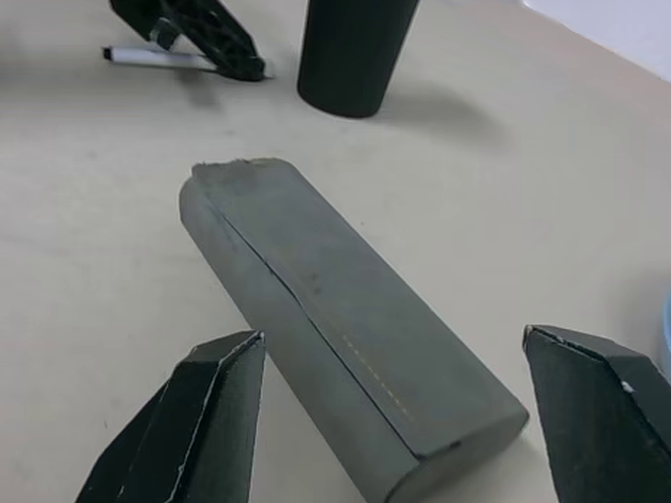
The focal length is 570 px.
> From this vantage point, how far off is the point at (193, 116)? (Unit: inches) Digits only.
12.5
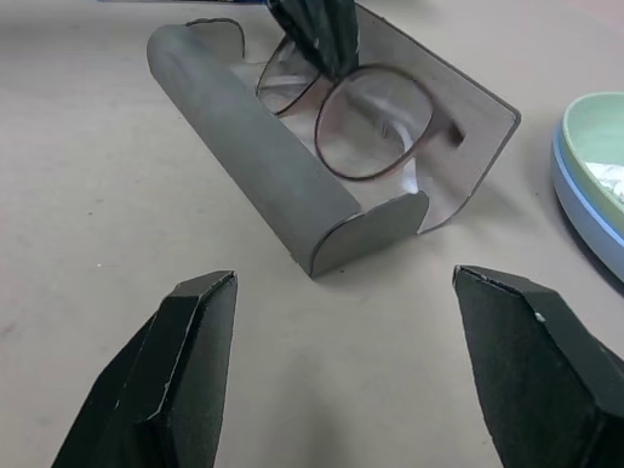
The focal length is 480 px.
> From this vantage point, how far off is the point at (0, 272)? (Unit: inches) Digits only.
5.5
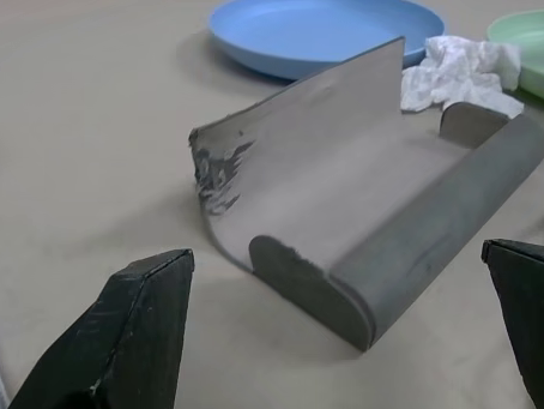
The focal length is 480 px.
> From this vantage point, how far off is the point at (448, 208)? (Unit: inches) Digits only.
7.1
